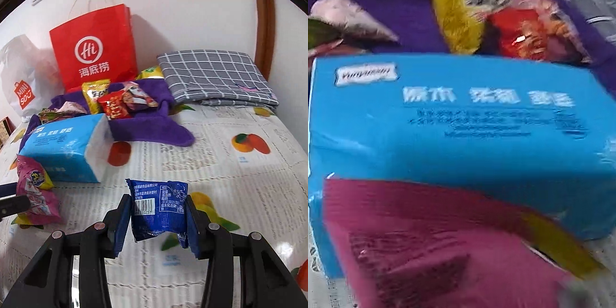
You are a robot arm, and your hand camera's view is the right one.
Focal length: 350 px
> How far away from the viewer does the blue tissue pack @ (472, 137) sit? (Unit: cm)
12.9 cm
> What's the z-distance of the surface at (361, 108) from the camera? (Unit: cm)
13.0 cm
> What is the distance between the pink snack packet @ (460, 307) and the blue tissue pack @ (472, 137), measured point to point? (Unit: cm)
6.2 cm
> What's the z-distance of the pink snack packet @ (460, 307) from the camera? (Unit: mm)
92 mm
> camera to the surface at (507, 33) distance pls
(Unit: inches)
9.6 in
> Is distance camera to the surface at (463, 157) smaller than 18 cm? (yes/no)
yes
